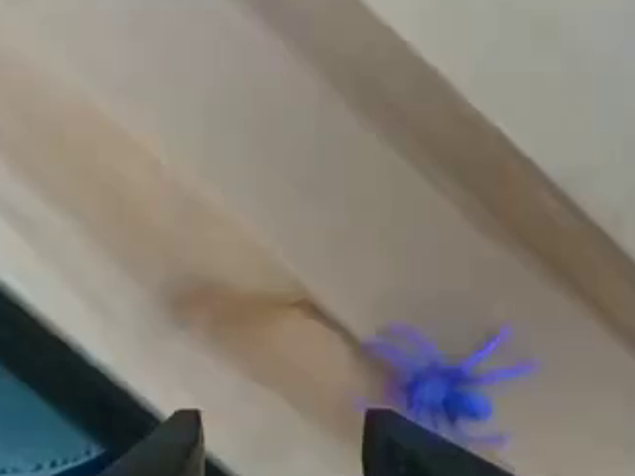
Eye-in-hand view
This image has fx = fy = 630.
- How far forward along the gripper's axis does the small purple plastic spider located at 434,393 sit relative to the gripper's fingertips? A rough figure will do. Reply in plain English.
- For the fingertips to be even with the small purple plastic spider located at 434,393, the arm must advance 19mm.
- Relative to where the hand is now, is the small purple plastic spider located at 434,393 left or right? Reply in plain English.
- To center on the small purple plastic spider located at 434,393, the arm must translate right.
